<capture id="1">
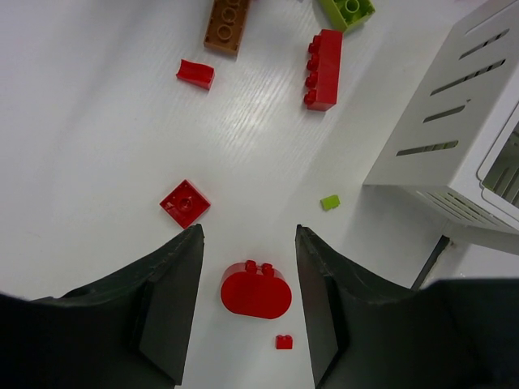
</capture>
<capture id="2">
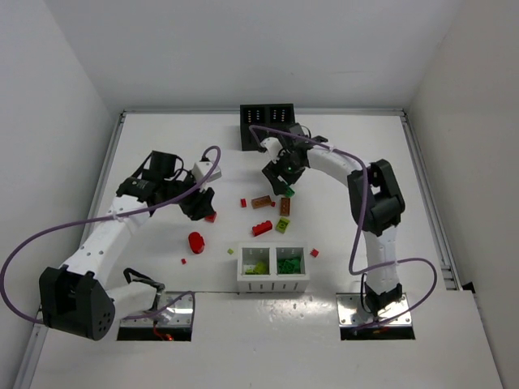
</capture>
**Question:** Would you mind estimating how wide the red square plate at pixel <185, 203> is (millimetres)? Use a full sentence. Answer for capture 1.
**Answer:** The width across the red square plate at pixel <185, 203> works out to 33 mm.

